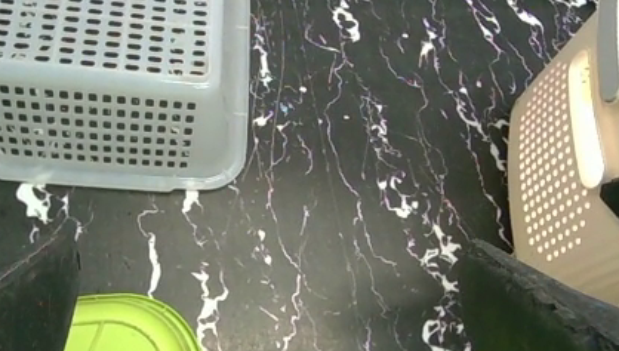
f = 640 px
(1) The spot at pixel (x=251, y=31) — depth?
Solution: 62.3 cm.
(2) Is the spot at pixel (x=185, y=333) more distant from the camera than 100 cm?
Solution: No.
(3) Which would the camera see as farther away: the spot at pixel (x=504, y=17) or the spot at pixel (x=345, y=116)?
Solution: The spot at pixel (x=504, y=17).
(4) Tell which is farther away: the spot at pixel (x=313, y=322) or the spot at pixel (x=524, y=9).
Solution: The spot at pixel (x=524, y=9).
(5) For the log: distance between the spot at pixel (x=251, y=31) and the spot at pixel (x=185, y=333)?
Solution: 29.9 cm.
